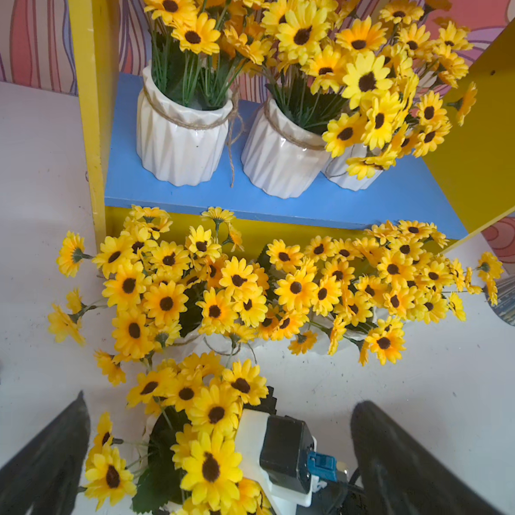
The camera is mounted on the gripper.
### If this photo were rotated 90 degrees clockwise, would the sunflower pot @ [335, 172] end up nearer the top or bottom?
bottom

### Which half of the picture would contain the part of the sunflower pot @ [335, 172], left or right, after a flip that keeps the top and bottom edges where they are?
left

